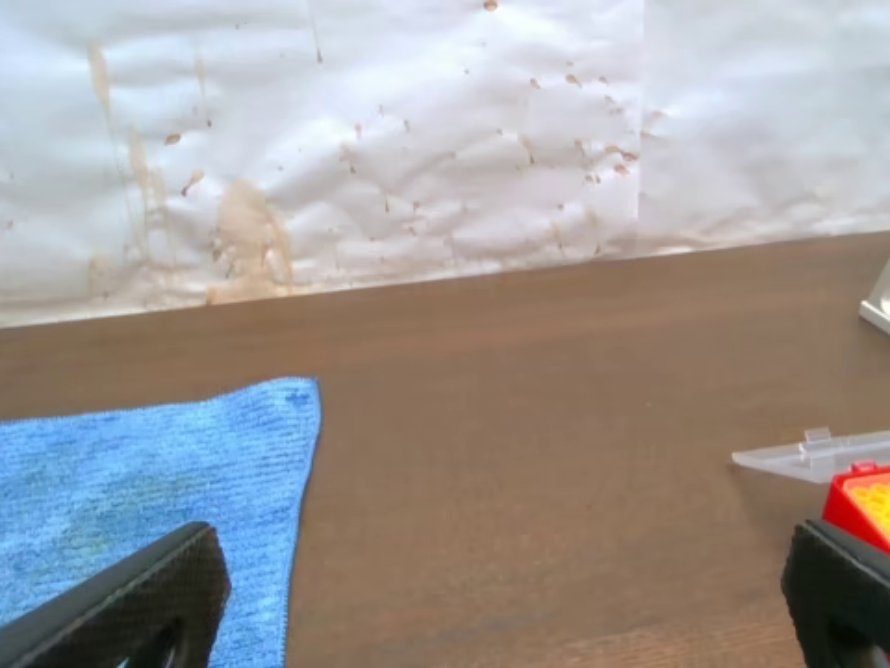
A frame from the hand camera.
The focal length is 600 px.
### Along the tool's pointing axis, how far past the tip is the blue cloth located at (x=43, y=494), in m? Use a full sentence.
The gripper's remaining advance to be level with the blue cloth located at (x=43, y=494) is 0.193 m.

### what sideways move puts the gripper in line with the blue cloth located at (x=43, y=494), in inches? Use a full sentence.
Lining my fingers up with the blue cloth located at (x=43, y=494) takes a sideways move of 11.2 in to the left.

